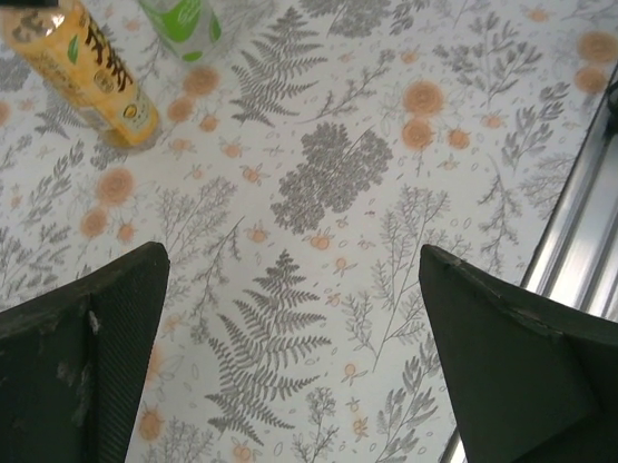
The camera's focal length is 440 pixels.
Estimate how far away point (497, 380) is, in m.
0.094
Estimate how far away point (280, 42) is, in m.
0.487
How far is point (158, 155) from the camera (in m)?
0.456
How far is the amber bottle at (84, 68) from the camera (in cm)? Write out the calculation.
Real size ≈ 5.8 cm
Endpoints: (55, 89), (113, 48)
Apparent size = sqrt((113 - 55)^2 + (89 - 48)^2) = 71 px
Depth = focal length * real size / apparent size = 440 * 5.8 / 71 = 35.9 cm
